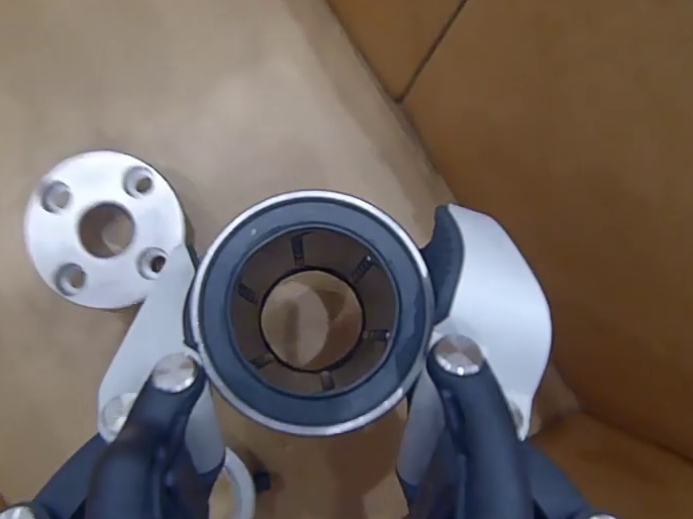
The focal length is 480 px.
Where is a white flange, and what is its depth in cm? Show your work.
Location: (102, 217)
Endpoints: (55, 291), (146, 162)
Apparent size = sqrt((146 - 55)^2 + (291 - 162)^2) = 158 px
Real size ≈ 5.6 cm
Depth = focal length * real size / apparent size = 480 * 5.6 / 158 = 17.0 cm
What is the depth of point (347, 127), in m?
0.20
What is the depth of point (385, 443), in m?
0.19
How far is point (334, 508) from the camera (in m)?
0.19
